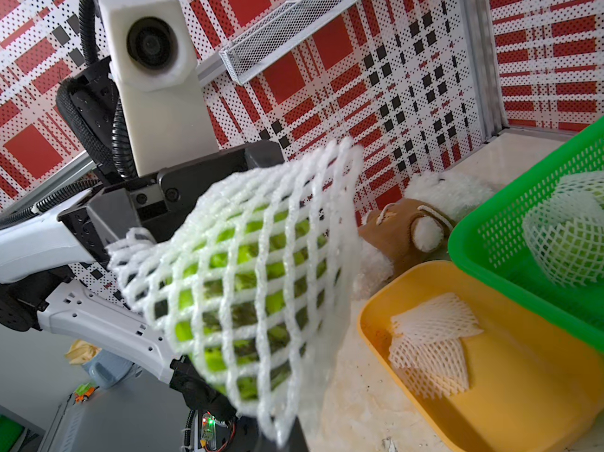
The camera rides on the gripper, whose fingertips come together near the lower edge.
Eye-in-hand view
From the viewpoint of this photo, the yellow bowl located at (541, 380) is 34 cm away.
The left/right displacement of the yellow bowl relative to the tool tip is 29 cm to the right.
